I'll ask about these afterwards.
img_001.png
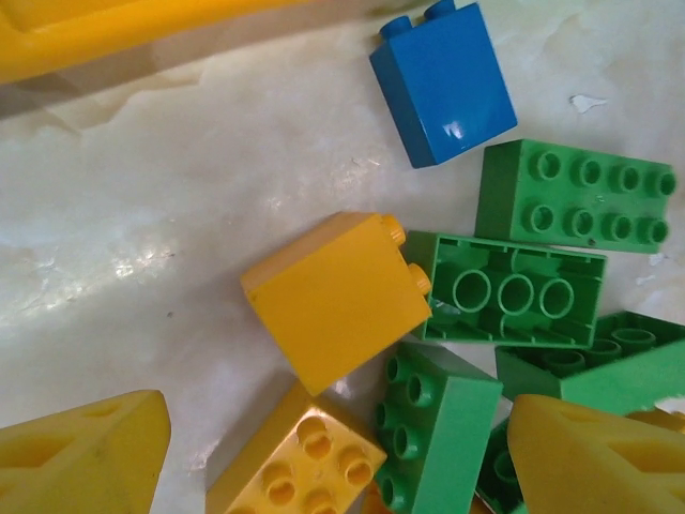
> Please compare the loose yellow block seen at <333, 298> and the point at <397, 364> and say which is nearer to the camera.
the loose yellow block seen at <333, 298>
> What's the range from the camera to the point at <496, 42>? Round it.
approx. 6 in
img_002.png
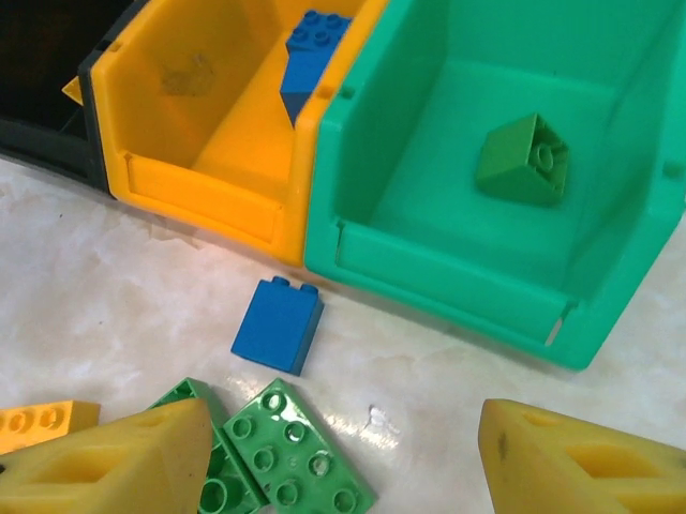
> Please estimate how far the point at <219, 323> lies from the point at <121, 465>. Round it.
approx. 6 in
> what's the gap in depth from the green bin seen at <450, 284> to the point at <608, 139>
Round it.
approx. 2 in
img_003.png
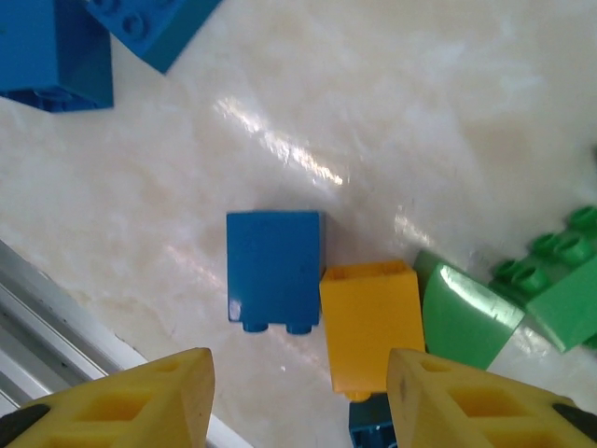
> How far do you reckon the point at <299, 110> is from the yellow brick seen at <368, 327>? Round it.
approx. 3 in
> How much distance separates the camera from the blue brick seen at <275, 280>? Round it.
approx. 5 in
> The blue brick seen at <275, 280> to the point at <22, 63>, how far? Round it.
approx. 5 in
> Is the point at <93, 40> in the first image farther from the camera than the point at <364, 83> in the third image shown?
no
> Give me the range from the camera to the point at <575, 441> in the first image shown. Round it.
approx. 3 in
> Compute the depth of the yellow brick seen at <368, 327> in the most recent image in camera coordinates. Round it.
approx. 5 in
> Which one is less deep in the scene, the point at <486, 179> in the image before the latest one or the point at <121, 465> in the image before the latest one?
the point at <121, 465> in the image before the latest one
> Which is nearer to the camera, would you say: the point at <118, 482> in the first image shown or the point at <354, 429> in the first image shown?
the point at <118, 482> in the first image shown
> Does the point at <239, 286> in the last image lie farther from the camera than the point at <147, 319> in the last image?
no
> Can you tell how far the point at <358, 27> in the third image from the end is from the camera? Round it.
approx. 5 in
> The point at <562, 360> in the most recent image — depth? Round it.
approx. 6 in
